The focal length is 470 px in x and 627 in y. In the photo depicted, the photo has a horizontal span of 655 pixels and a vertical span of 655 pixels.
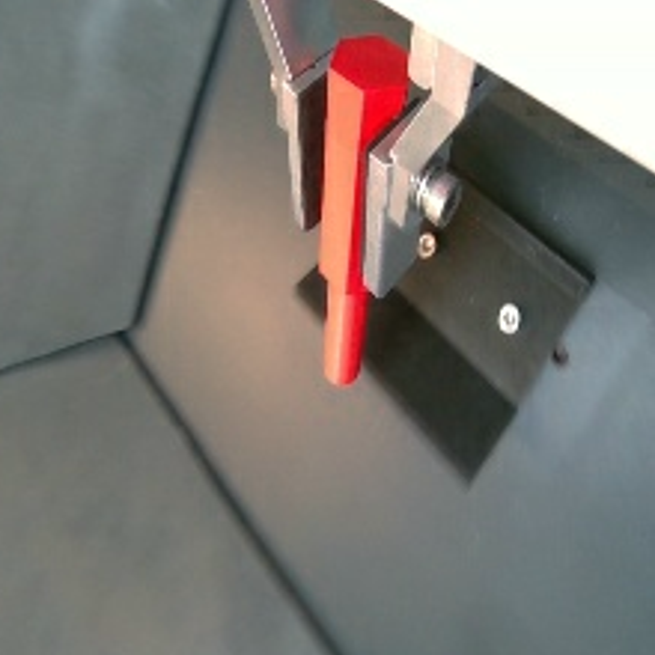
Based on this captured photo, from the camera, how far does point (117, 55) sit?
319mm

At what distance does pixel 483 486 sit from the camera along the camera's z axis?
246mm

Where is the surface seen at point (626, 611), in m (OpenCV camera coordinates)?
(0.139, 0.099, 0.213)

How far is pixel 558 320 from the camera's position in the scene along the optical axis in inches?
8.48

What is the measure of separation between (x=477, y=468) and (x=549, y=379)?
0.166 ft

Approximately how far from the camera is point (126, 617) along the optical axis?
0.32 meters

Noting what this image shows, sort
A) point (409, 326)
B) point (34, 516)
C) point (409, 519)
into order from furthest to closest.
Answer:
point (34, 516) → point (409, 519) → point (409, 326)

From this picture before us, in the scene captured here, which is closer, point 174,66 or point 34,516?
point 174,66

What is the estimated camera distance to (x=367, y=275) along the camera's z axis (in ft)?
0.43

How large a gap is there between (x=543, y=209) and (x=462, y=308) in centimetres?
5.2

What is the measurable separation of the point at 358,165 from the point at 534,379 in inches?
5.69

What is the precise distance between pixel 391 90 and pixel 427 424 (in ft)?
0.45

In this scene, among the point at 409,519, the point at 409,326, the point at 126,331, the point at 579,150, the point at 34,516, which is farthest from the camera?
the point at 126,331

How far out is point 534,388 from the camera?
0.23m

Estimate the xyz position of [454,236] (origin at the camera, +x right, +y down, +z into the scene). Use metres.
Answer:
(0.065, -0.035, 0.239)

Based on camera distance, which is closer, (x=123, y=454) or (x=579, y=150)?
(x=579, y=150)

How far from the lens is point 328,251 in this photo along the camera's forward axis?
0.15 meters

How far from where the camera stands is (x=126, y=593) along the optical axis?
322 mm

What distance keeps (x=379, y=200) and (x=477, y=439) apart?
0.14 m

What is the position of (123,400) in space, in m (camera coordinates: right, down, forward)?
(-0.168, 0.045, 0.382)

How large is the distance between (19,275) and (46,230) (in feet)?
0.13

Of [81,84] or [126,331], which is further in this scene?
[126,331]

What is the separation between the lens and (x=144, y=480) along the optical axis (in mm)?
354
